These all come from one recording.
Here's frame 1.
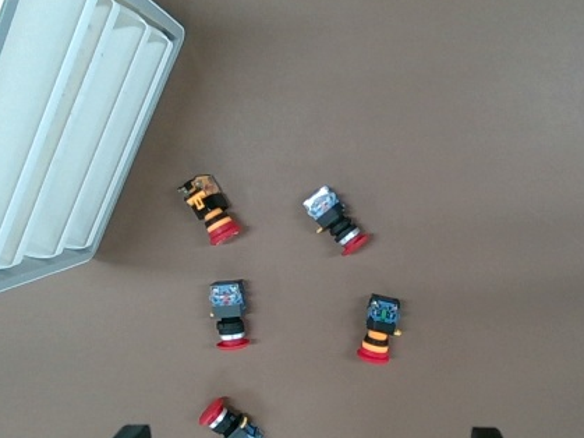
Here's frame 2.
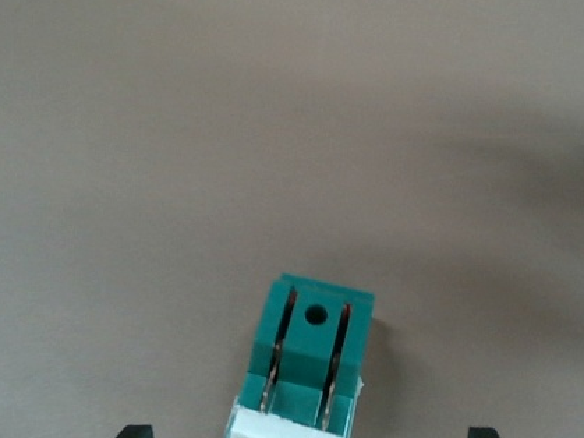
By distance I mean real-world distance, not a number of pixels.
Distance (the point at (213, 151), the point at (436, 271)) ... 0.143 metres.
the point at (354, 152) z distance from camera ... 0.322 metres.
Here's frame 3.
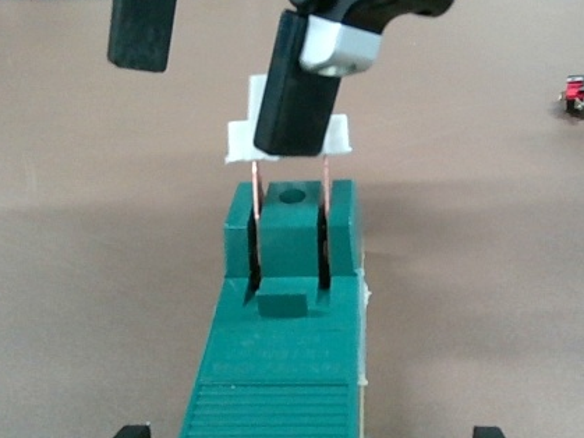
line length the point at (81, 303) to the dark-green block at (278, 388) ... 0.117 metres.
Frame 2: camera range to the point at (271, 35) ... 0.387 metres.
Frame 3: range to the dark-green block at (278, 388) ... 0.134 metres.
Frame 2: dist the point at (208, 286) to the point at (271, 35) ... 0.202 metres.
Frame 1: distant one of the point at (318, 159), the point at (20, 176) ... The point at (318, 159).
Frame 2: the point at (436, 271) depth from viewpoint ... 0.273 metres.
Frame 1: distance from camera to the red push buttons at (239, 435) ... 0.640 metres.
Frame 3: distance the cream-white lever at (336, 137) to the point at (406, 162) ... 0.121 metres.
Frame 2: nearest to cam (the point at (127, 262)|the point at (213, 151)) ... The point at (127, 262).
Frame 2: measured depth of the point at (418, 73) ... 0.368 metres.
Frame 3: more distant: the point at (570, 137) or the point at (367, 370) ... The point at (570, 137).
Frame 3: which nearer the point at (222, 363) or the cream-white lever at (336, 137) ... The point at (222, 363).
